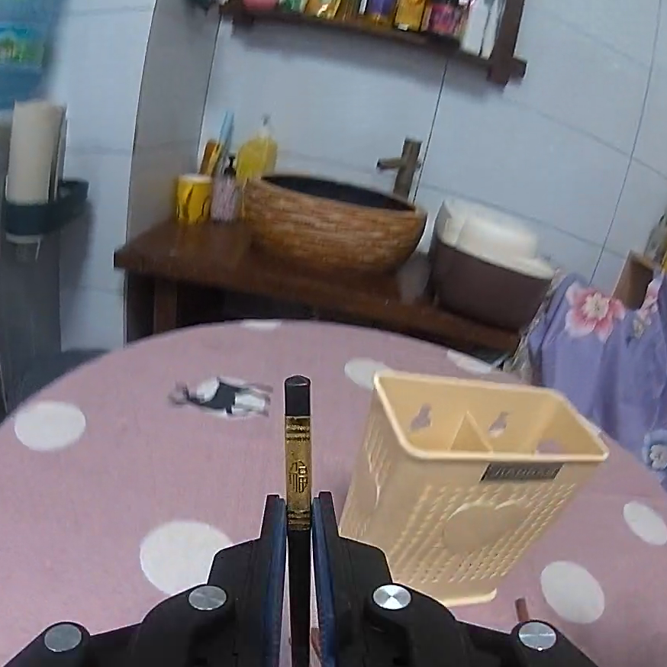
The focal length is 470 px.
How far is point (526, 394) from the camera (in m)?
0.286
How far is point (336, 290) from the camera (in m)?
0.814
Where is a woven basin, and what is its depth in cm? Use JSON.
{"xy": [312, 222], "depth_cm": 79.3}
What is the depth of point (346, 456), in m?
0.438
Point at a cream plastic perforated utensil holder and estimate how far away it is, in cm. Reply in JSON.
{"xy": [465, 470], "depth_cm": 21.8}
